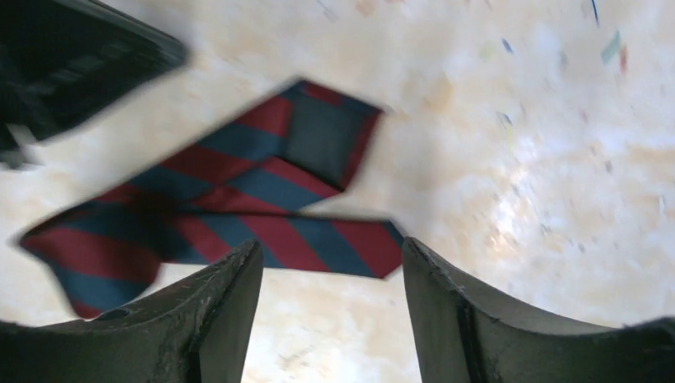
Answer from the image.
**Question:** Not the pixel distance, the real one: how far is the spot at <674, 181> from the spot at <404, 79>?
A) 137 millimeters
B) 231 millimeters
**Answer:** A) 137 millimeters

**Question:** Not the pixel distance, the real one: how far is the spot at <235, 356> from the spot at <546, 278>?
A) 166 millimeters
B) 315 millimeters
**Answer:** A) 166 millimeters

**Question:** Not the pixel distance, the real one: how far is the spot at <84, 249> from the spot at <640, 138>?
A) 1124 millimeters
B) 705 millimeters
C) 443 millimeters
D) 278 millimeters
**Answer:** D) 278 millimeters

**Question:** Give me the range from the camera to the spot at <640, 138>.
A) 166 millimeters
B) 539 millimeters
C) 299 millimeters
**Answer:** A) 166 millimeters

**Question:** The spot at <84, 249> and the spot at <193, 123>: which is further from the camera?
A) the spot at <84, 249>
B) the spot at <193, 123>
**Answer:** B) the spot at <193, 123>

